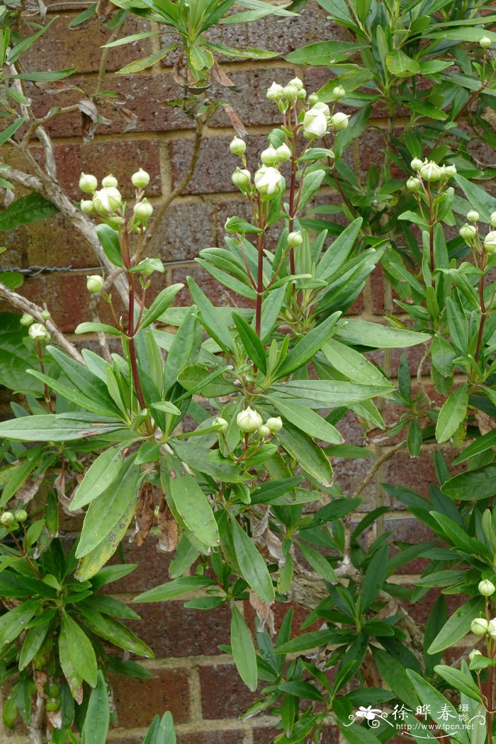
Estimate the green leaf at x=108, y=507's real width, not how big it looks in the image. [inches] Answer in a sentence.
Width-wise, the green leaf at x=108, y=507 comes in at 1.3 inches.
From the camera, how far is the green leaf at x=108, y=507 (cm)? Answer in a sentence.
From where the picture was taken, the green leaf at x=108, y=507 is about 123.0 centimetres away.
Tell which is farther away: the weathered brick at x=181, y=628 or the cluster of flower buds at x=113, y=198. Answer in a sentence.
Of the weathered brick at x=181, y=628 and the cluster of flower buds at x=113, y=198, the one with the larger depth is the weathered brick.
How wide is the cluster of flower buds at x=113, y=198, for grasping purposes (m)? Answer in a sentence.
The cluster of flower buds at x=113, y=198 has a width of 0.068 metres.
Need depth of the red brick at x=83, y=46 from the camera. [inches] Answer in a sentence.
The z-distance from the camera to the red brick at x=83, y=46 is 70.4 inches.
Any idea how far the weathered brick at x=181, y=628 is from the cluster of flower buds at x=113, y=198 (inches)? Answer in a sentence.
The Euclidean distance from the weathered brick at x=181, y=628 to the cluster of flower buds at x=113, y=198 measures 35.1 inches.
